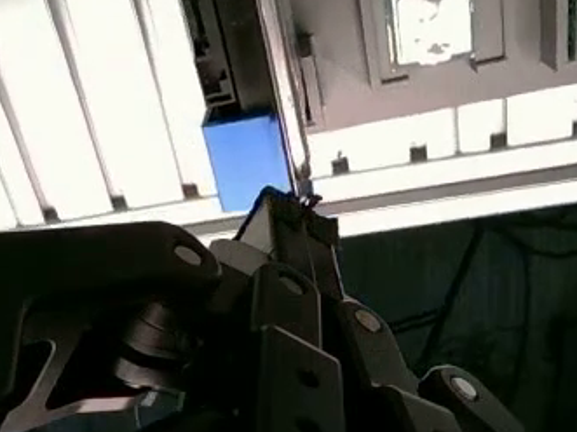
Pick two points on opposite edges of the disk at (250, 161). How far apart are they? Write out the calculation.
Actual size ≈ 2.0 cm
Opposite edges: (213, 169), (285, 155)
Size in pixels = sqrt((285 - 213)^2 + (169 - 155)^2) = 73 px
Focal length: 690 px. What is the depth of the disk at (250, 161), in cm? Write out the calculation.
Distance from the camera = focal length * actual size / size in pixels = 690 * 2.0 / 73 = 18.9 cm
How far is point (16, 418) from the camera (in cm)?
9.3
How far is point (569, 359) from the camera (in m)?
1.342
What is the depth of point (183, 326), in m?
0.112
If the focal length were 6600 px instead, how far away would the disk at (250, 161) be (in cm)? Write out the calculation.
Distance from the camera = focal length * actual size / size in pixels = 6600 * 2.0 / 73 = 180.8 cm
